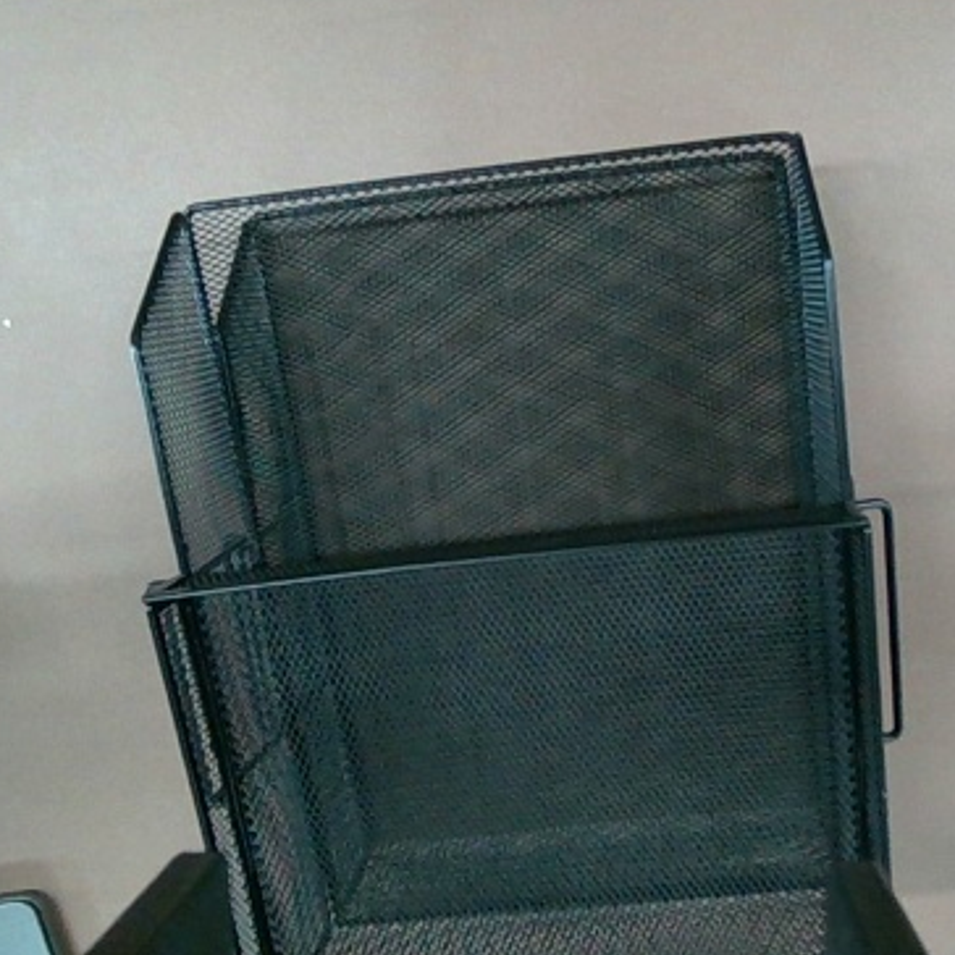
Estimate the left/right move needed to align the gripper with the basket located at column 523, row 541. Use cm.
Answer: left: 1.7cm
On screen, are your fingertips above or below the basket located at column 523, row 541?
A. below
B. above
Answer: A. below
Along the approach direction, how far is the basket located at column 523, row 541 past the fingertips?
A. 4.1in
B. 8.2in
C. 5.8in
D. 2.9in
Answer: B. 8.2in
